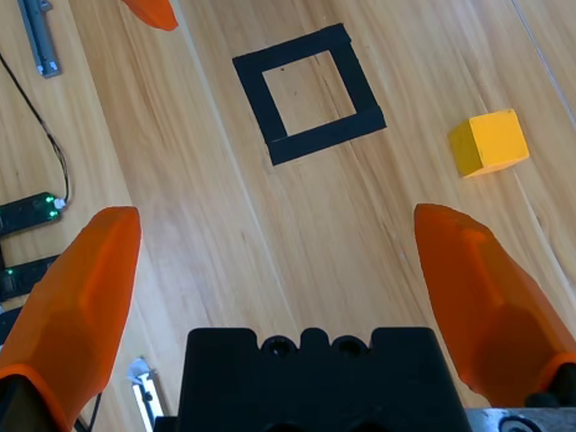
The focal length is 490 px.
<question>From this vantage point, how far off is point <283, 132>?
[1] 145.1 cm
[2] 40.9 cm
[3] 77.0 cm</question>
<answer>[2] 40.9 cm</answer>
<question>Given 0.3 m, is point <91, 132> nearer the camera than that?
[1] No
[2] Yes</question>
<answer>[1] No</answer>
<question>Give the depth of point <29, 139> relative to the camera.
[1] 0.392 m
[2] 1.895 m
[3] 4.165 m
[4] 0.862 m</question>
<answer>[1] 0.392 m</answer>
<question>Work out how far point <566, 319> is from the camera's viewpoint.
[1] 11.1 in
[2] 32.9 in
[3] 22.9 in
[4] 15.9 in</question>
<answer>[4] 15.9 in</answer>
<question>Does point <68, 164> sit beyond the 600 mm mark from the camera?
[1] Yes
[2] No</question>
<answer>[2] No</answer>
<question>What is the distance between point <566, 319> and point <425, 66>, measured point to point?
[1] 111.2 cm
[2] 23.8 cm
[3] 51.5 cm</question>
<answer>[2] 23.8 cm</answer>
